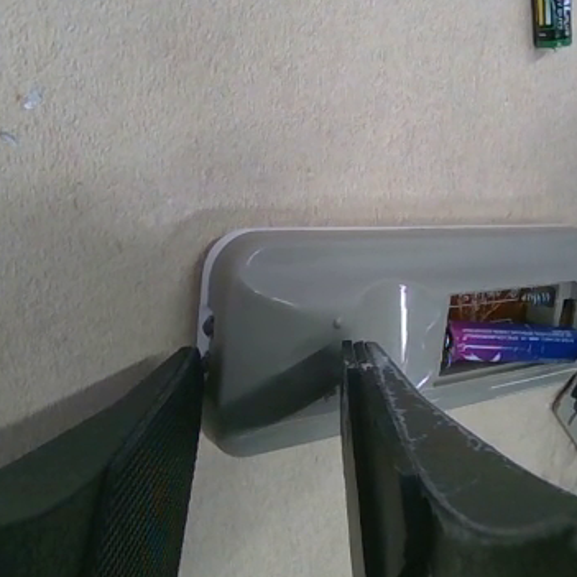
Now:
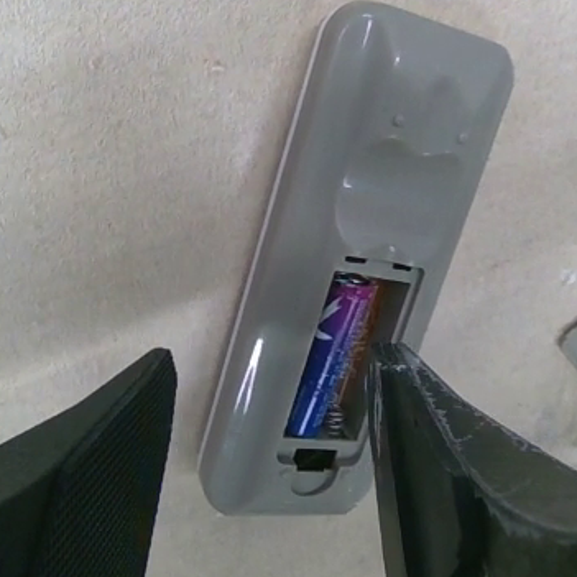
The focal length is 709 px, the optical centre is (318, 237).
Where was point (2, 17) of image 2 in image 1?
[129, 130]
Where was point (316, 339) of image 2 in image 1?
hidden
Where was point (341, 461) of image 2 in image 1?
hidden
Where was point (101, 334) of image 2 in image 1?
hidden
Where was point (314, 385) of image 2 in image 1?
hidden
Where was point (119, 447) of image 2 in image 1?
on the gripper
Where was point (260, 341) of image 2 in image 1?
hidden
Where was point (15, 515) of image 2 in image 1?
on the gripper
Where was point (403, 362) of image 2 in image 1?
on the gripper
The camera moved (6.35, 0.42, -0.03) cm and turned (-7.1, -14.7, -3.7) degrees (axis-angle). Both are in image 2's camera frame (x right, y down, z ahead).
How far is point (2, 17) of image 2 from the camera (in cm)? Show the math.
In image 1: (129, 130)
Lens distortion: small
Without the rotation = (129, 130) rotated by (7.1, 14.7, 3.7) degrees = (323, 37)
Disparity in x = 323 - 2 = 321 px
Pixels from centre = 323 - 318 = 5 px
Depth = (focal length * move right - pixels from centre * move ahead) / disparity = (709 * 6.35 - 5 * (-0.03)) / 321 = (4502.15 - (-0.15)) / 321 = 4502.3 / 321 = 14.0 cm
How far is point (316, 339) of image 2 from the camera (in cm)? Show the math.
In image 1: hidden, so can't triangulate
Depth by eye: about 16.9 cm
